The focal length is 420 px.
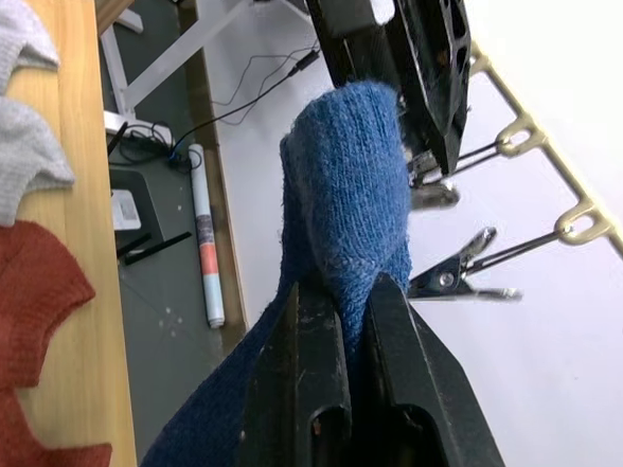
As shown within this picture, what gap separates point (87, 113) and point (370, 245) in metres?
0.312

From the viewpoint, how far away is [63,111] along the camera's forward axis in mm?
296

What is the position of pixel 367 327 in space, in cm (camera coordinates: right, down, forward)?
(1.0, 1.6, 7.1)

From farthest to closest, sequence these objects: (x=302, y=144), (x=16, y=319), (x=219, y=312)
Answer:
(x=219, y=312) > (x=16, y=319) > (x=302, y=144)

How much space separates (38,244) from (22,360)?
0.226 ft

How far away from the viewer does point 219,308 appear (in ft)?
4.023

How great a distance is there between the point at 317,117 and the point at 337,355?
0.047 metres

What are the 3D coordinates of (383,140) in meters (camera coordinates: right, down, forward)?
(0.014, -0.019, 0.083)

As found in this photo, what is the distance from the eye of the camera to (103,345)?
26.2cm

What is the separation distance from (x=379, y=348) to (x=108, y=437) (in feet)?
0.806

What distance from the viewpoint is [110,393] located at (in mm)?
255

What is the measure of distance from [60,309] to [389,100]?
0.241 metres

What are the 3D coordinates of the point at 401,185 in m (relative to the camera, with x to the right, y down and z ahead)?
(0.018, -0.010, 0.086)

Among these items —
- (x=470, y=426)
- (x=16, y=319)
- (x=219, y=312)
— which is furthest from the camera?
(x=219, y=312)

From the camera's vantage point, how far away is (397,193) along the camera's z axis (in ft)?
0.277

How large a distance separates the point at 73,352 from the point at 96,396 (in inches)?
1.21

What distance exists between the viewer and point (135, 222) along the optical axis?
1.074 meters

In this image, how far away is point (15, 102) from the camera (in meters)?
0.258

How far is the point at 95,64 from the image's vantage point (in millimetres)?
335

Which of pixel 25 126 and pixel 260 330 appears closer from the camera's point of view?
pixel 260 330

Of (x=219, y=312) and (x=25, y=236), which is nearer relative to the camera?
(x=25, y=236)

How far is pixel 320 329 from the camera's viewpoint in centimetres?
6.8

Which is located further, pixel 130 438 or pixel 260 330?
pixel 130 438
